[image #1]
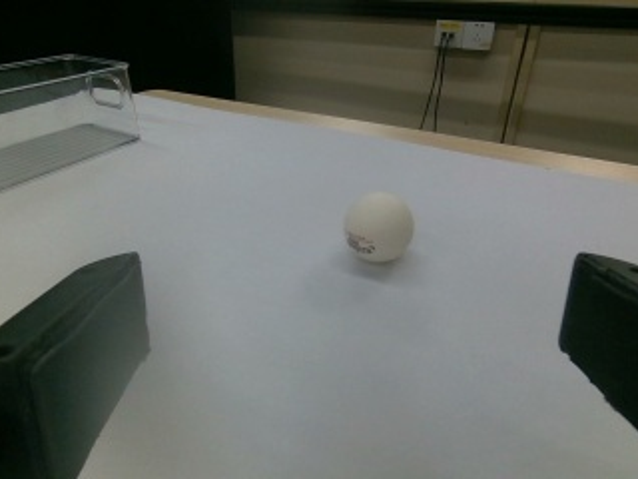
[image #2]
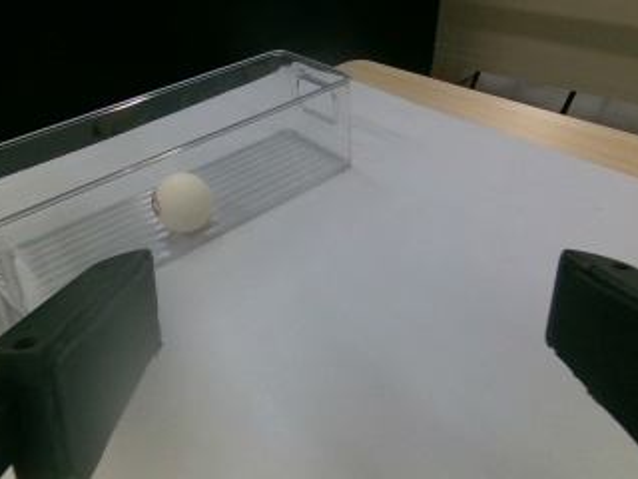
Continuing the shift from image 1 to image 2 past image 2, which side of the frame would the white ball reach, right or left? left
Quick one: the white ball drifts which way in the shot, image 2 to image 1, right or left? right
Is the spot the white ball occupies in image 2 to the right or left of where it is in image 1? left
